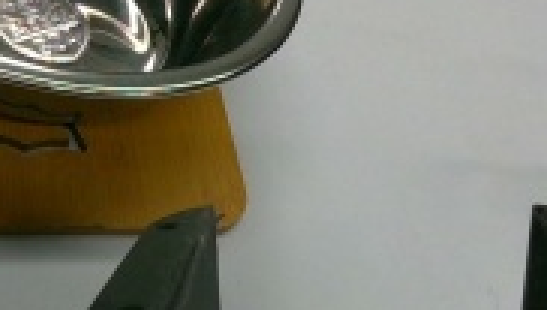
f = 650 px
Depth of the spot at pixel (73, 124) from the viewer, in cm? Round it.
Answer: 19 cm.
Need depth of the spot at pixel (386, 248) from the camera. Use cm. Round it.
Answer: 22 cm.
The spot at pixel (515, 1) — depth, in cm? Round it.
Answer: 37 cm.
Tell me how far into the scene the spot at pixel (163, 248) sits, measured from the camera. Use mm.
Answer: 88 mm.
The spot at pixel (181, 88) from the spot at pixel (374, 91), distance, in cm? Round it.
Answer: 13 cm.
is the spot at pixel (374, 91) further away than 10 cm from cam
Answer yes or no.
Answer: Yes.
